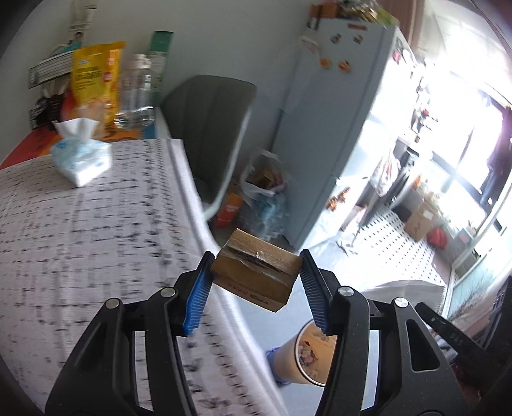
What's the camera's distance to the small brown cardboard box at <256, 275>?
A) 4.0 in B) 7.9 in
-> A) 4.0 in
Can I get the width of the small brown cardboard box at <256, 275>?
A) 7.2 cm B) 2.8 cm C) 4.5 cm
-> C) 4.5 cm
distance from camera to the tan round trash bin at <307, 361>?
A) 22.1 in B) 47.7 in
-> A) 22.1 in
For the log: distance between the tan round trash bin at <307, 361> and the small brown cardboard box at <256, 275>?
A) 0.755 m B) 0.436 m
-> A) 0.755 m
